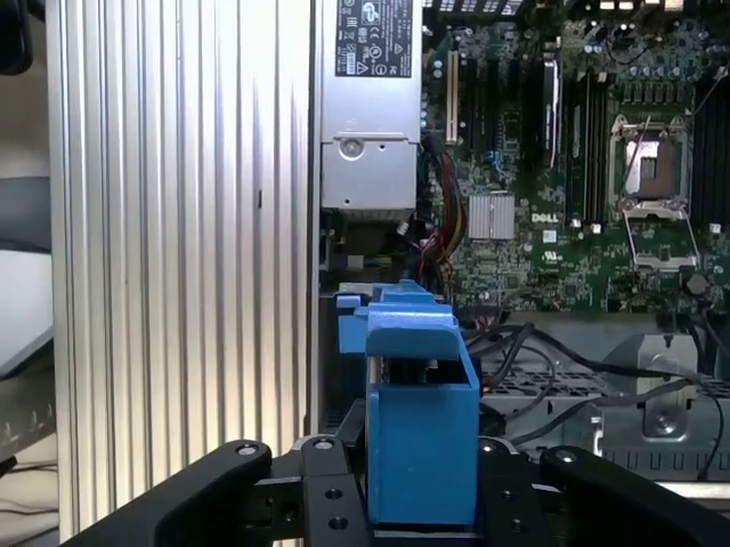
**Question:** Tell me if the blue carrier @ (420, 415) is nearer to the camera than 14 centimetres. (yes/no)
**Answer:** Yes

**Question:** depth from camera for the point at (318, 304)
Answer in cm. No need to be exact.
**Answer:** 30

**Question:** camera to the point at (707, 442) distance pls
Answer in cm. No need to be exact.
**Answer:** 37

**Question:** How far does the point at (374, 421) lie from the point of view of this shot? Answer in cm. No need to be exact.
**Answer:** 10

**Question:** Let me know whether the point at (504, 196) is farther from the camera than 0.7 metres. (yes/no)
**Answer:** No

